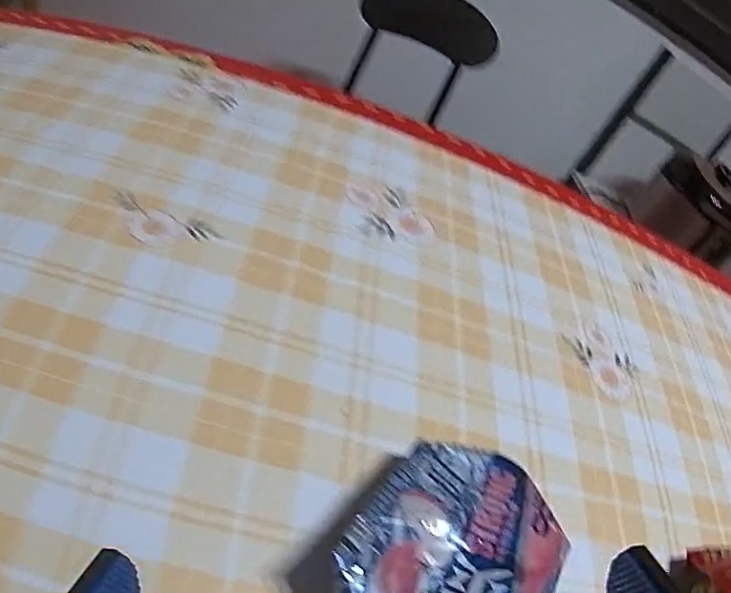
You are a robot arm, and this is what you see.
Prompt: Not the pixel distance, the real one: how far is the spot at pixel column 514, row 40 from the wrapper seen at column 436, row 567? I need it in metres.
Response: Close to 1.285 meters.

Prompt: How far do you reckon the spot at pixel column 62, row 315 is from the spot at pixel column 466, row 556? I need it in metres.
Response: About 0.213 meters, straight-line.

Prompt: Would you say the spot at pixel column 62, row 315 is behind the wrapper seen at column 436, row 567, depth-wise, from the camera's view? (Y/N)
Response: Y

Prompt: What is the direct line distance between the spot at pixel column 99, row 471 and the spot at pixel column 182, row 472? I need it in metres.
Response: About 0.035 meters, straight-line.

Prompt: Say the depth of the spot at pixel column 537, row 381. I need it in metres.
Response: Its depth is about 0.349 meters.

